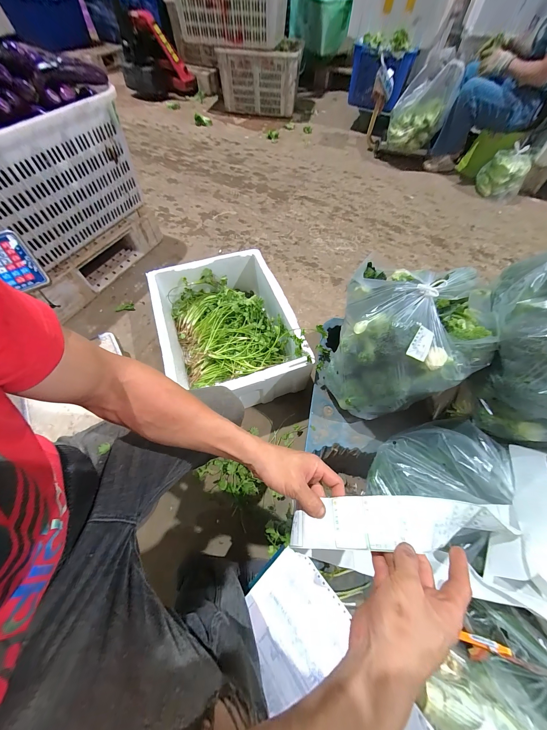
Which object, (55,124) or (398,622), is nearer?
(398,622)

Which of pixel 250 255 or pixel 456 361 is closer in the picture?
pixel 456 361

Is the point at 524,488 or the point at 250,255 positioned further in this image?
the point at 250,255

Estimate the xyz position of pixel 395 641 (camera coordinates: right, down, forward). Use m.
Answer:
(0.107, 0.241, 0.210)

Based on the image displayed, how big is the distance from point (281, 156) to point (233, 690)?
2.193 m

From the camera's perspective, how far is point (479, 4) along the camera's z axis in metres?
1.336

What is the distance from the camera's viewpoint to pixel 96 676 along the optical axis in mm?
231

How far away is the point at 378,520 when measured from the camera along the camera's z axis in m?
0.319

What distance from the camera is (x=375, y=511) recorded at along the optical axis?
12.84 inches

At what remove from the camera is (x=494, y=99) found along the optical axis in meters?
1.284

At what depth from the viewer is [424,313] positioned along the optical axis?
46.8cm

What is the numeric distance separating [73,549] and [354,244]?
143.6 centimetres

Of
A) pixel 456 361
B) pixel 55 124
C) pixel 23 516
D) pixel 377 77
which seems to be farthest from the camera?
pixel 377 77

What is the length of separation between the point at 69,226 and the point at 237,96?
78.10 inches

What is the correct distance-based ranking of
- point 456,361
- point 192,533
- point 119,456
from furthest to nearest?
point 192,533 > point 456,361 > point 119,456

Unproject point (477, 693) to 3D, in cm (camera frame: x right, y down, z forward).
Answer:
(32.1, 51.6, 37.8)

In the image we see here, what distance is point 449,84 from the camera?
1.381m

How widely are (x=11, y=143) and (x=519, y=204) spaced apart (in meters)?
2.386

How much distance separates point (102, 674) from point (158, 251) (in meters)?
1.348

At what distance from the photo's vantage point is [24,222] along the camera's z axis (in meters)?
0.765

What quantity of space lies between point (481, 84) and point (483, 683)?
2.276m

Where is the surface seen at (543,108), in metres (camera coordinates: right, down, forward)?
(1.461, -1.382, 1.296)

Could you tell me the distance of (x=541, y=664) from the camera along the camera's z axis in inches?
14.57
